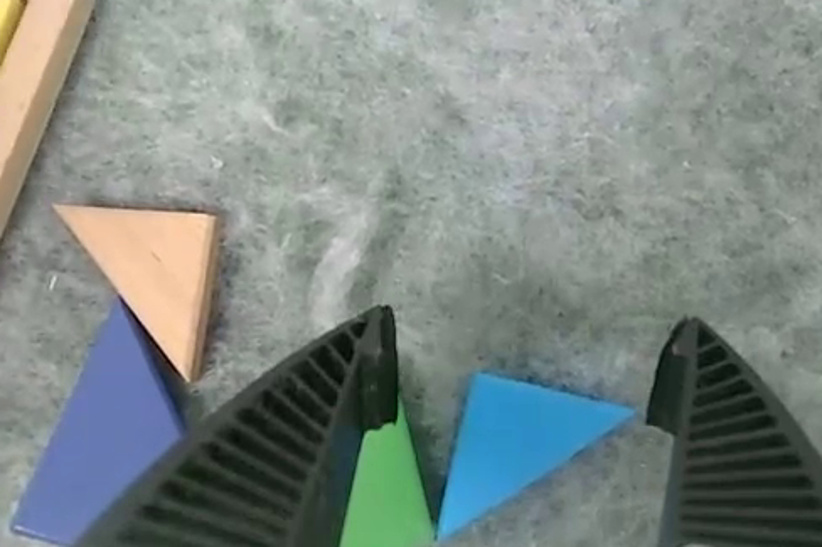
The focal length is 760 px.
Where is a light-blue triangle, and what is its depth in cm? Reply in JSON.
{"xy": [523, 430], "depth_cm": 16.5}
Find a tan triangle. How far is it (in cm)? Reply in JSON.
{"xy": [155, 253], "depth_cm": 17.1}
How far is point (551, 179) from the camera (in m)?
0.186
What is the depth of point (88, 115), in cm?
18.4
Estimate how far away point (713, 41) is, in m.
0.196
